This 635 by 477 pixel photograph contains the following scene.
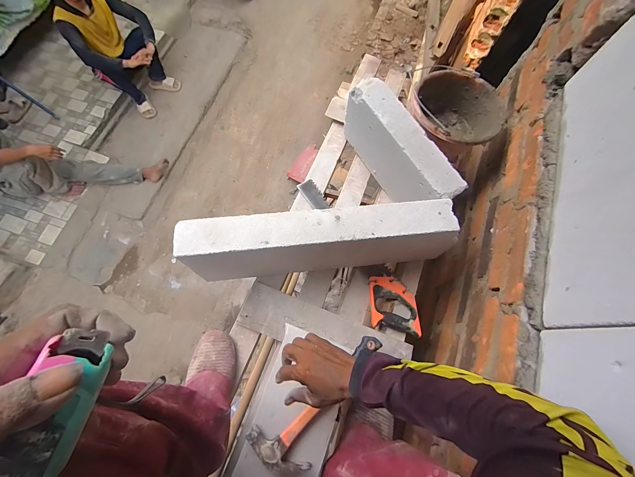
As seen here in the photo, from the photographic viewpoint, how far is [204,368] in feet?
1.950

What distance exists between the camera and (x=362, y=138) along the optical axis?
78.2 centimetres

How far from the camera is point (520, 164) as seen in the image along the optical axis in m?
0.696

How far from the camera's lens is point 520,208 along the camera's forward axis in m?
0.629

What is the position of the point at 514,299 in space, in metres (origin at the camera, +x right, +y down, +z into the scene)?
(0.385, 0.120, 0.543)

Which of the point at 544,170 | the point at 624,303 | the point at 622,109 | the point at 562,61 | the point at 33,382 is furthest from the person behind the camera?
the point at 562,61

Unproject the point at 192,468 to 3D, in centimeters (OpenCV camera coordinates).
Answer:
(-21.2, 38.9, 47.1)

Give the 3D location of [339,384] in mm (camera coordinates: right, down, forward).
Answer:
(31, 206, 394)

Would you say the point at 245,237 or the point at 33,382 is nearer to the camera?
the point at 33,382

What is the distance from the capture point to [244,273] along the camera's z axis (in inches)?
28.08

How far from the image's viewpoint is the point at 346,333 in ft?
2.181

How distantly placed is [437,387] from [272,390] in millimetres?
342

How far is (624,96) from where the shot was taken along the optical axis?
0.492 meters

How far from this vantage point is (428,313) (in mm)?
987

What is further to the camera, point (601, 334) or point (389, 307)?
point (389, 307)

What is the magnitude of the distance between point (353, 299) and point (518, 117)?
717 millimetres

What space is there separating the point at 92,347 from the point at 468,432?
0.341 metres

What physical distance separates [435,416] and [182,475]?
432 mm

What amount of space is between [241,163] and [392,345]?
7.723ft

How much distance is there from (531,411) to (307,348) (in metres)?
0.282

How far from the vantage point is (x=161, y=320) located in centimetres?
212.9

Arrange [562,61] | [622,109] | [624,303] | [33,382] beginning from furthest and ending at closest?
[562,61] → [622,109] → [624,303] → [33,382]

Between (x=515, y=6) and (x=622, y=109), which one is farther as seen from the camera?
(x=515, y=6)
